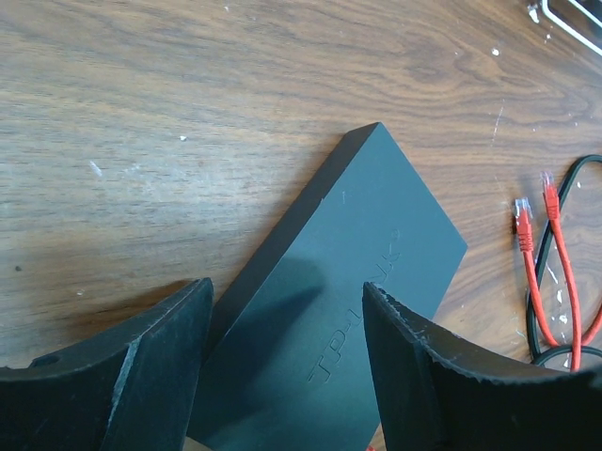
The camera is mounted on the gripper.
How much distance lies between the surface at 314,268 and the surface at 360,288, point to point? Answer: 28 millimetres
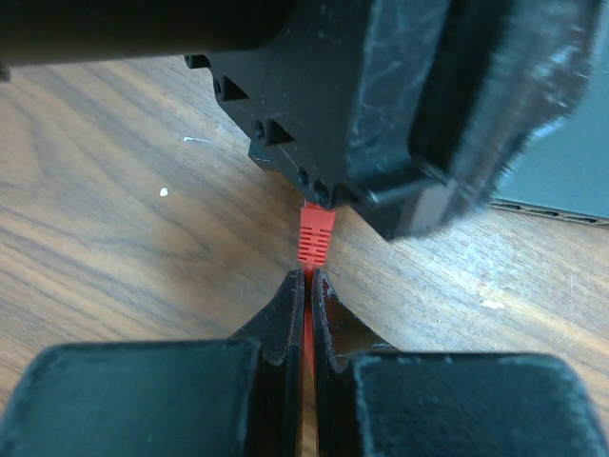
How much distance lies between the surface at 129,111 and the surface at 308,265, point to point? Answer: 107 millimetres
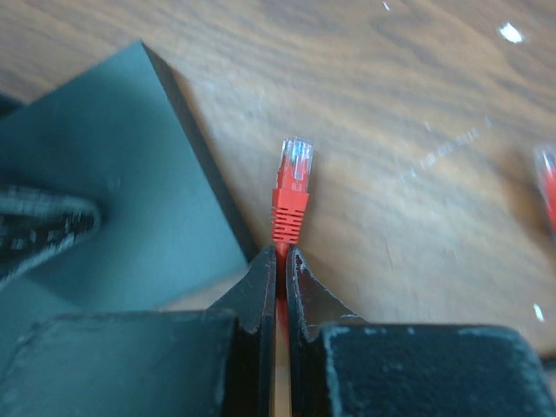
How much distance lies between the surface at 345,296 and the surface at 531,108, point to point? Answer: 114 millimetres
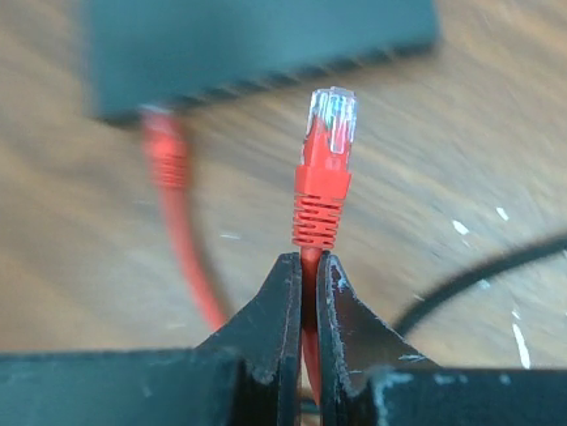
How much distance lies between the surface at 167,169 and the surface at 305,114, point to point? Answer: 68 millimetres
